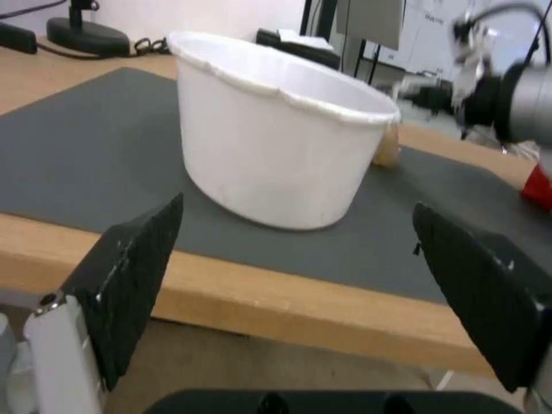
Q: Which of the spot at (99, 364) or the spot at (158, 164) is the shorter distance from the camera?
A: the spot at (99, 364)
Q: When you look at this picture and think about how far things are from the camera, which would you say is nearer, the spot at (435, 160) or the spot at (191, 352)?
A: the spot at (435, 160)
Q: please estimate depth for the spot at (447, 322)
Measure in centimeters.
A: approximately 22.2 cm
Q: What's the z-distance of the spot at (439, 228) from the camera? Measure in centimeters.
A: approximately 10.5 cm
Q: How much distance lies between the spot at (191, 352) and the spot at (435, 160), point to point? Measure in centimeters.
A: approximately 96.6 cm
